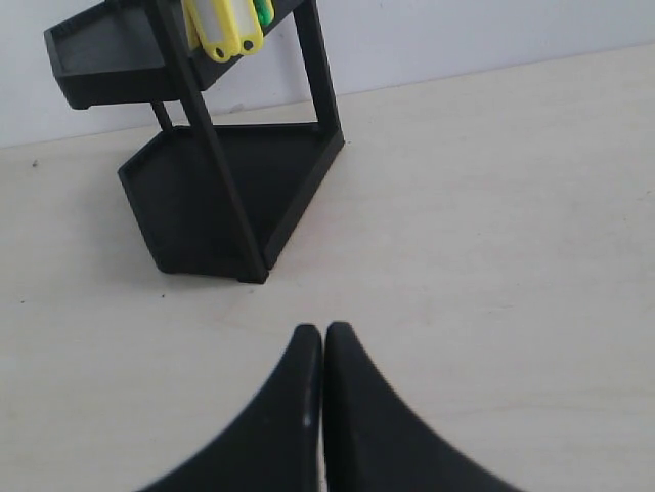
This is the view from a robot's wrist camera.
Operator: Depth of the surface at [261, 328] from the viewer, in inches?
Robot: 14.5 inches, roughly.
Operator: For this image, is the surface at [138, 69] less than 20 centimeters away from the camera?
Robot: No
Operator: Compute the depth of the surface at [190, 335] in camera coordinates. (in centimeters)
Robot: 37.8 centimeters from the camera.
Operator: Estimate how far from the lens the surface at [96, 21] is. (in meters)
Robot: I'd say 0.488 meters.
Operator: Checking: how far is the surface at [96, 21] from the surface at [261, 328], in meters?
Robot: roughly 0.343 meters
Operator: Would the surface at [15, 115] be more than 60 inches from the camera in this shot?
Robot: No
